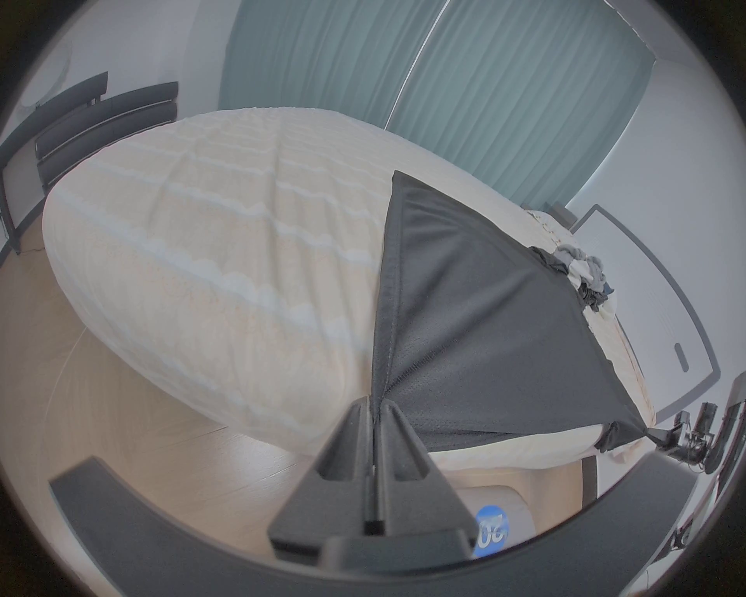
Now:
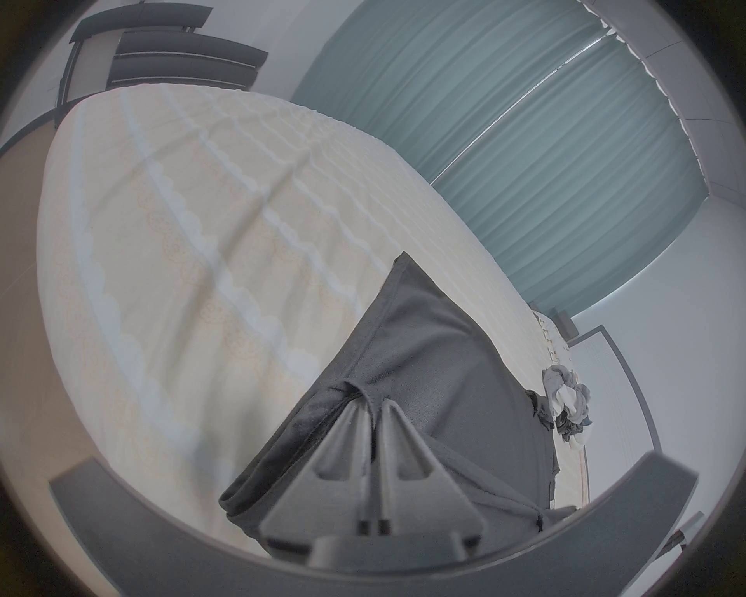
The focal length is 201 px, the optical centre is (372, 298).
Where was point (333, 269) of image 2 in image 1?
[346, 204]
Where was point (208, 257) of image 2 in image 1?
[261, 217]
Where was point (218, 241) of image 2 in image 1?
[262, 208]
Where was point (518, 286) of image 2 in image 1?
[505, 193]
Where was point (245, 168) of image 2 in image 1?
[243, 164]
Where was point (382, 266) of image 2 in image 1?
[378, 195]
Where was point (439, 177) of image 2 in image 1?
[390, 119]
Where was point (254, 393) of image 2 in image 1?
[337, 278]
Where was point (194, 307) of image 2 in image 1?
[271, 244]
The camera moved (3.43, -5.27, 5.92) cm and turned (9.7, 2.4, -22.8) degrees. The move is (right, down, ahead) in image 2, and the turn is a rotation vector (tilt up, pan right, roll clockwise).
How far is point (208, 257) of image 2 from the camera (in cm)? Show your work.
Same point in image 1: (261, 217)
Lens distortion: too large to triangulate
Depth ≈ 11.0 cm
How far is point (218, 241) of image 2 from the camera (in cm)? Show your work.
Same point in image 1: (262, 208)
Lens distortion: too large to triangulate
Depth ≈ 12.0 cm
